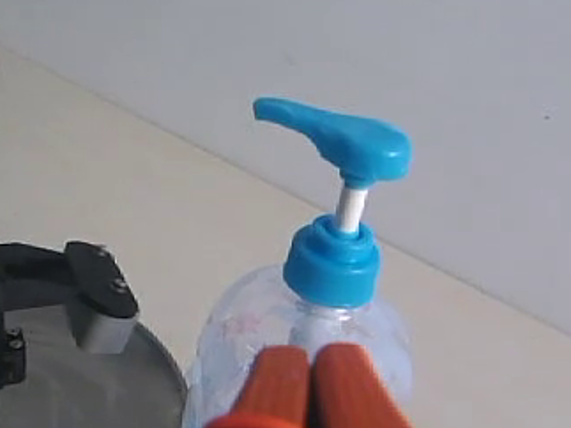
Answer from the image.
1. What's the distance to pixel [547, 138] from the camera position in inches?
25.3 inches
2. please estimate depth for pixel [313, 181]
Report lengths in inches.
30.6 inches
3. Estimate the distance that separates pixel [342, 299] and pixel [547, 138]. Report lengths in inches.
14.6 inches
